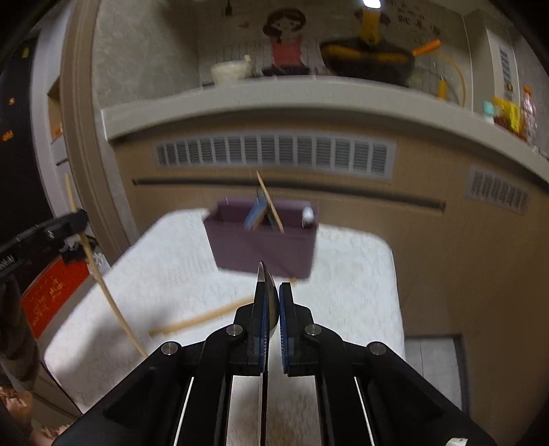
Is the spot at pixel (x=101, y=219) nearer to the camera than the spot at pixel (x=215, y=100), or the other way round?
=> The spot at pixel (x=215, y=100).
depth from camera for the spot at pixel (x=403, y=316)
=> About 566 mm.
Q: distance between the spot at pixel (x=101, y=219) and the spot at pixel (x=403, y=316)?
=> About 1049 mm.
How far into the scene is the spot at pixel (x=206, y=173), counting from the camera?
=> About 481 mm.
Taking the spot at pixel (x=339, y=80) as the reference, how far behind it is the spot at pixel (x=442, y=310) in depth?
=> About 225 mm.
How much distance separates the camera from the spot at pixel (x=108, y=234)?
=> About 558 mm.
